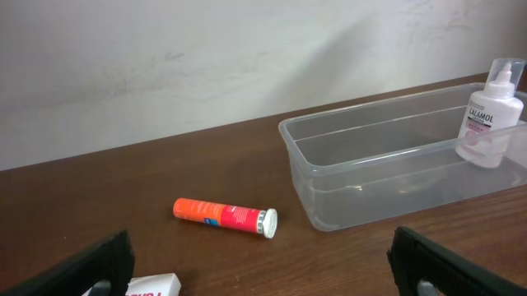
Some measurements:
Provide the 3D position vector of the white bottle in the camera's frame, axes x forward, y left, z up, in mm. [328, -284, 45]
